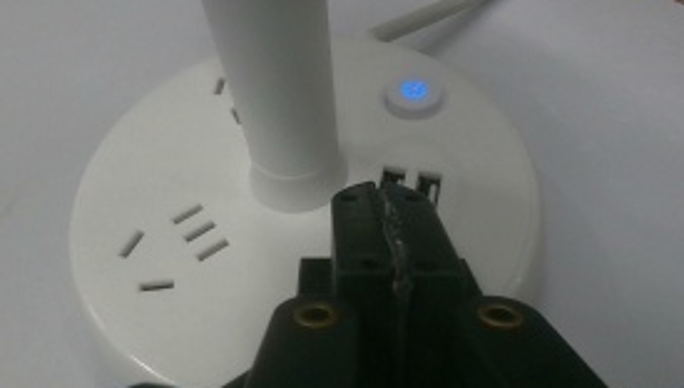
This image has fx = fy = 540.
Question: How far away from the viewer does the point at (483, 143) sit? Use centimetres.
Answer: 13.8cm

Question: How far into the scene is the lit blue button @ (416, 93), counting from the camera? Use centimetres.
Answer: 14.6cm

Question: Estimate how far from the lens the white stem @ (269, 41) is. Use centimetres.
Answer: 9.2cm

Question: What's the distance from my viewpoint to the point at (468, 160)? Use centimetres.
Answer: 13.4cm

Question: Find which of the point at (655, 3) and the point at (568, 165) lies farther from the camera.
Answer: the point at (655, 3)

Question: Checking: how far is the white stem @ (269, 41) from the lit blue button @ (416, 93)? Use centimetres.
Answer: 6.3cm

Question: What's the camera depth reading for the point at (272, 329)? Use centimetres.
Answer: 7.0cm

